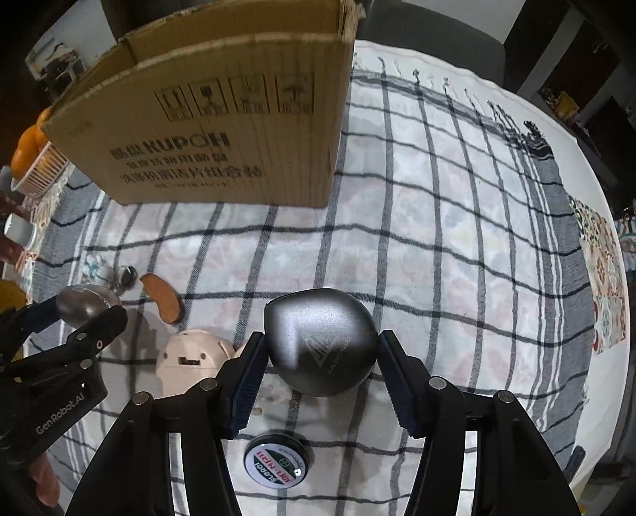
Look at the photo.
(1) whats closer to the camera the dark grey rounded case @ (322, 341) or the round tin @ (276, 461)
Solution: The dark grey rounded case
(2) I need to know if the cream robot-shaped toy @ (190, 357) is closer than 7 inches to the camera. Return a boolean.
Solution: True
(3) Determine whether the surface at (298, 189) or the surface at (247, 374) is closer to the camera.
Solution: The surface at (247, 374)
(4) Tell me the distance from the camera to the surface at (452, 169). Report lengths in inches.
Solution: 8.9 inches
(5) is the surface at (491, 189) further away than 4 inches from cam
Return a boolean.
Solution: True
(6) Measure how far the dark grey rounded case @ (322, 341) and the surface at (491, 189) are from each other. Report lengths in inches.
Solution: 10.5 inches
